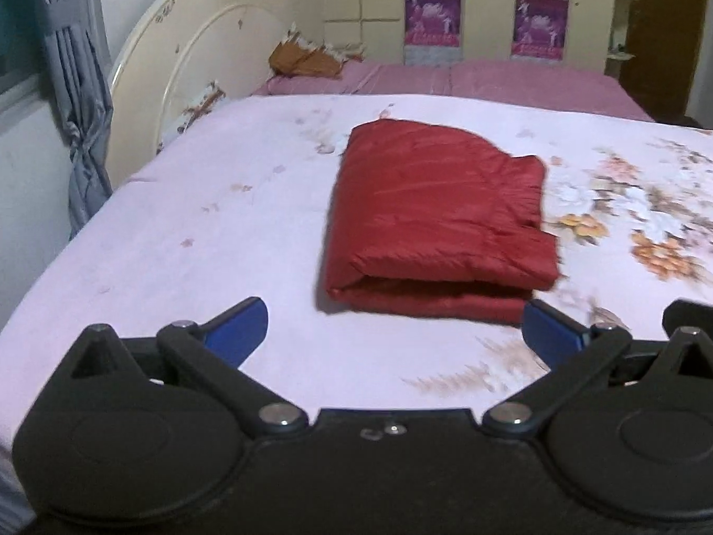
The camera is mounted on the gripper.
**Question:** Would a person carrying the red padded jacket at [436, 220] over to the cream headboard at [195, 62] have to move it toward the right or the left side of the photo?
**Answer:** Left

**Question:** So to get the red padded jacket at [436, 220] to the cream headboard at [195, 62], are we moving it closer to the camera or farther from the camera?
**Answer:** Farther

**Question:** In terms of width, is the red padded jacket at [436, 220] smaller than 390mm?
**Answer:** Yes

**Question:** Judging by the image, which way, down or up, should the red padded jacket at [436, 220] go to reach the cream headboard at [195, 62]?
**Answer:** Up

